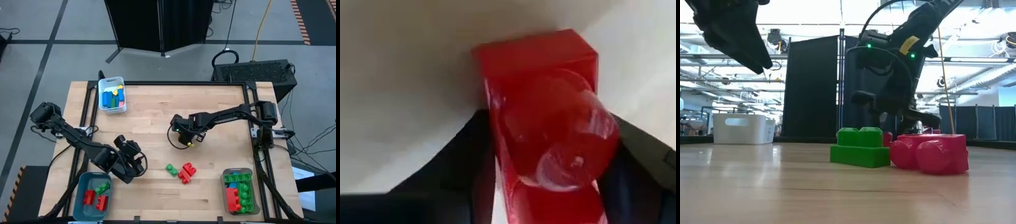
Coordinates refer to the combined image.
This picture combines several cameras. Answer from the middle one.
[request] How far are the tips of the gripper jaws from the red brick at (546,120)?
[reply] The fingertips are 3.8 cm from the red brick at (546,120).
